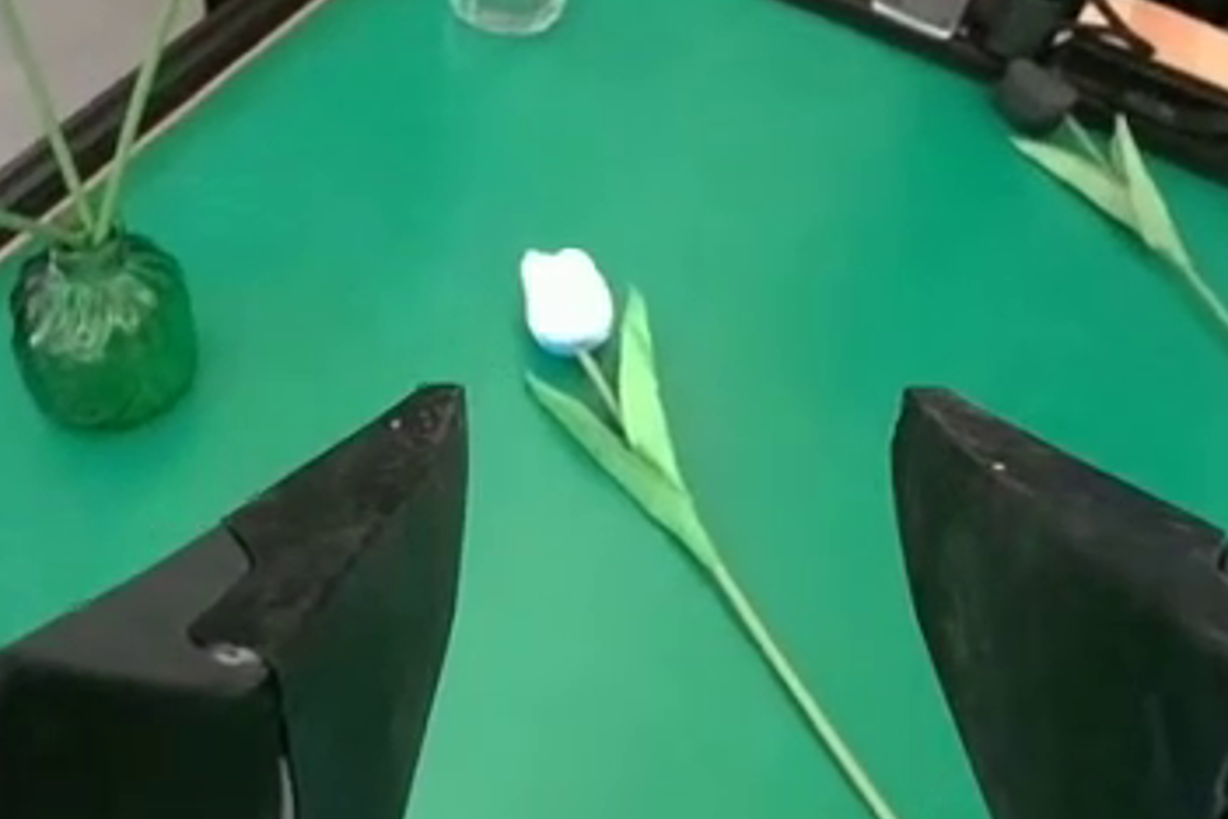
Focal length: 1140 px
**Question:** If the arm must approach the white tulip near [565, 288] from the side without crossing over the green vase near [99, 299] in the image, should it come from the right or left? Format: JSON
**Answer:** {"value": "right"}

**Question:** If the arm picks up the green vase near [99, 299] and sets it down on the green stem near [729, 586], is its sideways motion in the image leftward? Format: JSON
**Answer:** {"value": "no"}

